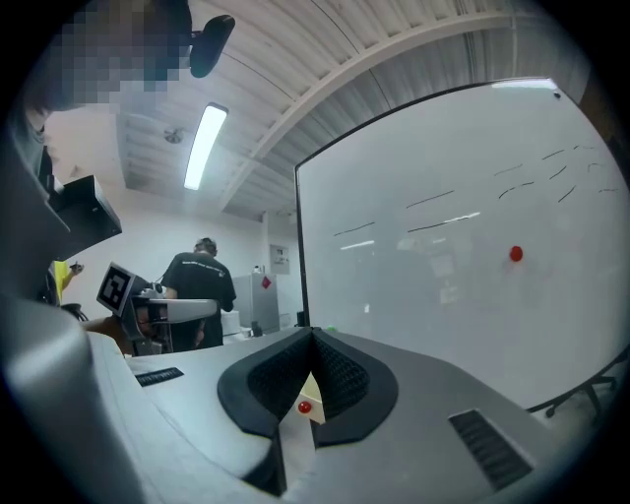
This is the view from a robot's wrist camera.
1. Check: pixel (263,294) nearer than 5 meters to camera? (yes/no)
Yes
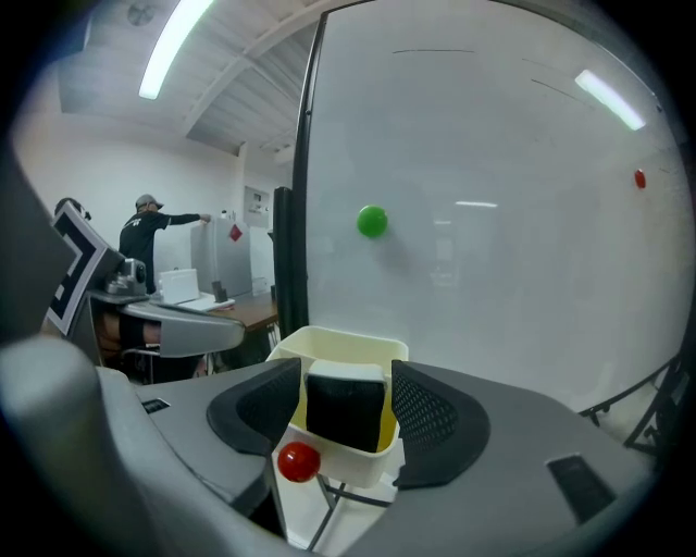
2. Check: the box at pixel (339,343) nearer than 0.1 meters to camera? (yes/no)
No
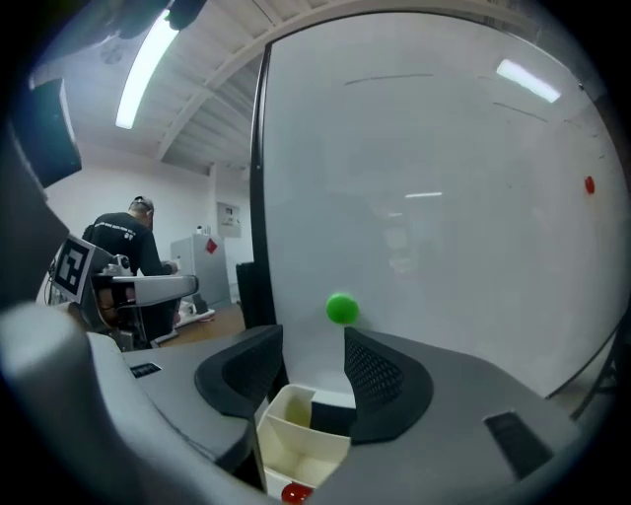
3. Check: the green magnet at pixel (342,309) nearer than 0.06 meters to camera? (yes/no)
No
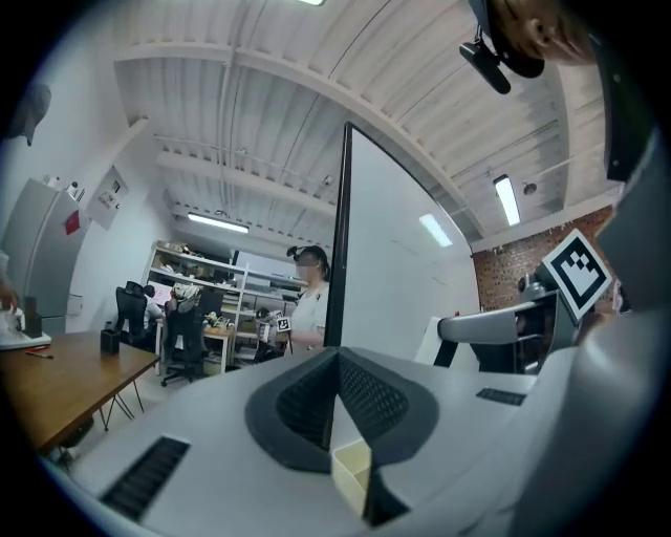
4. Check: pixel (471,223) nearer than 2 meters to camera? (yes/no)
No
